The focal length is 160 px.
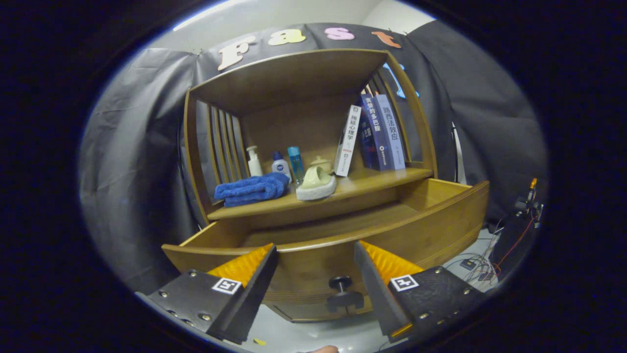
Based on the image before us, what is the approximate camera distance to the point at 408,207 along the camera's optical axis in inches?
15.12

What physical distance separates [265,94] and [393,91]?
0.632 metres

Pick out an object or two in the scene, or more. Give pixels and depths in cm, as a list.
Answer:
- cabinet (303, 117): 60.5 cm
- blue towel (253, 190): 34.4 cm

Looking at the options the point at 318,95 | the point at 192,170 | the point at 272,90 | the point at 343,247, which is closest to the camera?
the point at 343,247

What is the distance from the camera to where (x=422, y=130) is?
29.1 cm

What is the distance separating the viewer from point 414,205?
1.181 ft

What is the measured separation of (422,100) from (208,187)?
4.131 ft

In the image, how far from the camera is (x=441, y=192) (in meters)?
0.252

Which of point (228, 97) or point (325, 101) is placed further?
point (325, 101)

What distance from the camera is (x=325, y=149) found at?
24.72 inches

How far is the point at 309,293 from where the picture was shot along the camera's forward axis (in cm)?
14.9

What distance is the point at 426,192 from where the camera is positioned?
11.93 inches

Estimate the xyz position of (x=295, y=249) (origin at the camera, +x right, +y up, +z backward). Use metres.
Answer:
(-0.022, -0.075, -0.144)

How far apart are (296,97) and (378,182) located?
1.601ft

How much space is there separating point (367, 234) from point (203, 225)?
2.712ft

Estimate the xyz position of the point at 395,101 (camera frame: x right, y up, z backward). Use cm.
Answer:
(22.2, 26.8, -36.4)

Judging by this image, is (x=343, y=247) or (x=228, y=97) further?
(x=228, y=97)

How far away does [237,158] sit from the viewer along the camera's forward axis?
1.746 feet
